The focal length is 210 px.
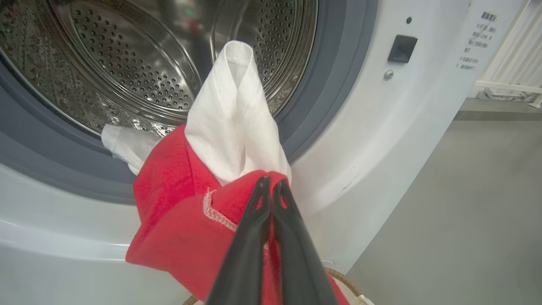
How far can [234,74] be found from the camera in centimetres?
14.0

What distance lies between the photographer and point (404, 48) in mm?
162

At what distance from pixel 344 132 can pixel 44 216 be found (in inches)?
11.42

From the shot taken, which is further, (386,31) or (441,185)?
(441,185)

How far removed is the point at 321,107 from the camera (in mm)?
177

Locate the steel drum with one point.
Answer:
[140,64]

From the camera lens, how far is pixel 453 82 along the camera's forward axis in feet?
0.578

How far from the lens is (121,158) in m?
0.207

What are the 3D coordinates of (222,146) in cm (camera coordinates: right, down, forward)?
(-3.6, 0.1, 15.2)

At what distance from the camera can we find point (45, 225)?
0.184 meters

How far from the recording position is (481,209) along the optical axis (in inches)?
25.67

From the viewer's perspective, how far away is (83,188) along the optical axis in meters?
0.183

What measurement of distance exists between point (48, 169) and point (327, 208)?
0.906 ft

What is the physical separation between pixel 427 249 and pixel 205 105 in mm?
669

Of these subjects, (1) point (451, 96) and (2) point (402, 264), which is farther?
(2) point (402, 264)

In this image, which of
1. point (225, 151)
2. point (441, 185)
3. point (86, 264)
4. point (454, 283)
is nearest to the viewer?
point (225, 151)

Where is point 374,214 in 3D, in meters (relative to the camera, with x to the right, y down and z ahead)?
(0.142, 0.095, 0.282)

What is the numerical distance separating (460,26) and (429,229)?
2.069ft
